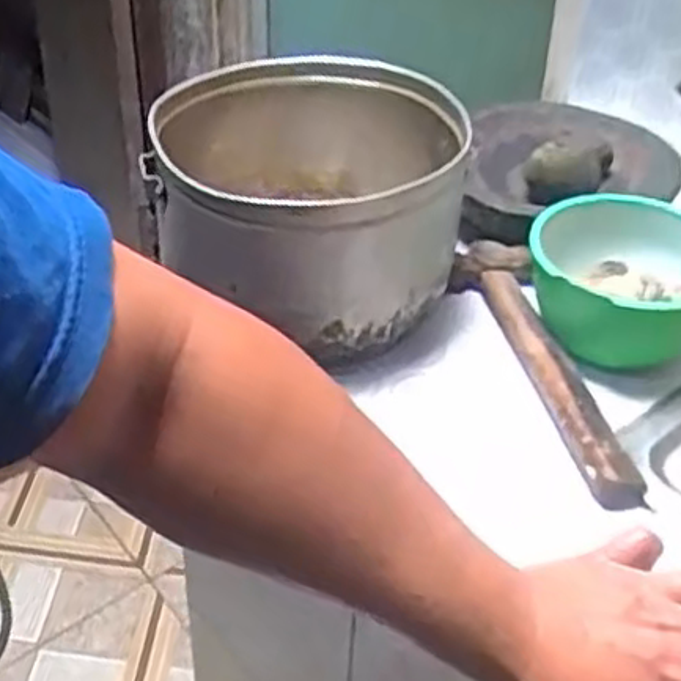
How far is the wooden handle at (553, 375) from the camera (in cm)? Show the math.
Edges: (488, 270), (630, 508)
Actual size ≈ 18.7 cm
Size in pixels = √((630 − 488)² + (508 − 270)²) = 277 px
Focal length ≈ 970 px
Distance from the camera = focal length × actual size ÷ size in pixels = 970 × 18.7 ÷ 277 = 65.5 cm
